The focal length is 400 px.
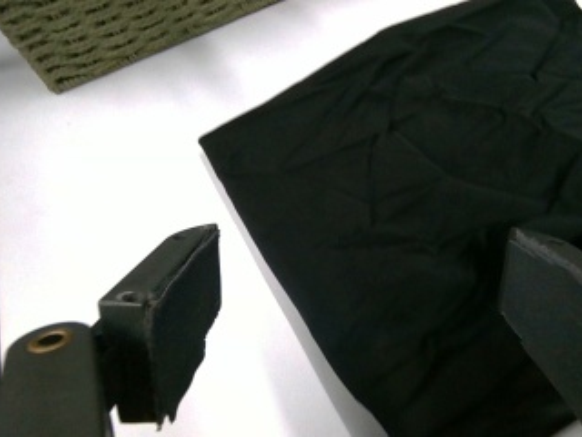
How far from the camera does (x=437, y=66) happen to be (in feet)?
0.746

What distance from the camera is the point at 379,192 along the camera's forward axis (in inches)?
7.12

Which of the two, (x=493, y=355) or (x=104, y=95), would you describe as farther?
(x=104, y=95)

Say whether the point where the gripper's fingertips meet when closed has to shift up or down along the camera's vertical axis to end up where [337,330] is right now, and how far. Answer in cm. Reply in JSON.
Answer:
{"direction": "down", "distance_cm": 3.5}

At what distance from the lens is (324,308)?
0.500 ft

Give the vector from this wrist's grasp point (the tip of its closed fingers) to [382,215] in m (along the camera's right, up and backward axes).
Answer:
(0.023, 0.008, -0.060)

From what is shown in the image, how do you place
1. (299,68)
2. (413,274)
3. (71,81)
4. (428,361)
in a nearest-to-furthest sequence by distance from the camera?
(428,361), (413,274), (299,68), (71,81)

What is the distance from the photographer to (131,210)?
0.226 metres

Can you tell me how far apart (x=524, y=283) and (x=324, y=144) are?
0.468 ft

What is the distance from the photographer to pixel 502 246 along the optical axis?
146 mm

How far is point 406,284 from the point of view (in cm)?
14.7

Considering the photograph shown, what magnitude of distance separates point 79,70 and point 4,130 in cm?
6.7

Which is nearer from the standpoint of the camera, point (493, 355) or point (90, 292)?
point (493, 355)

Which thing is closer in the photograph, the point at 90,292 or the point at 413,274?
the point at 413,274

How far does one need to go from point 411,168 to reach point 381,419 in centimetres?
11.1

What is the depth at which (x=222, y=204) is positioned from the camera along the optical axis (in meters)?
0.216

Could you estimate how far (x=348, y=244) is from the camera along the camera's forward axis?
6.59 inches

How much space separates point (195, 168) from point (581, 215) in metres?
0.195

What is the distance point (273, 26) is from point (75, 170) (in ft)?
0.620

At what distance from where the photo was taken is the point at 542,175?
6.57 inches

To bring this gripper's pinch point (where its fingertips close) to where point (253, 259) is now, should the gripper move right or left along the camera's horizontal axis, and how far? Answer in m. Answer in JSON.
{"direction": "left", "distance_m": 0.035}

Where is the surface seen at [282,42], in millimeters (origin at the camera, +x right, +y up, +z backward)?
(-6, 137, -309)

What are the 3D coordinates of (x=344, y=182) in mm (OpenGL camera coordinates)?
(26, 17, -191)

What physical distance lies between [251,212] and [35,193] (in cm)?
14.5

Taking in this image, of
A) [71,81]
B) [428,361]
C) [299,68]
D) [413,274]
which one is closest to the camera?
[428,361]

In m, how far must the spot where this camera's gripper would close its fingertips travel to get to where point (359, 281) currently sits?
0.049

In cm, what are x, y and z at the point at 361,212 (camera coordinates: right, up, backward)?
(3.2, 0.3, -17.6)
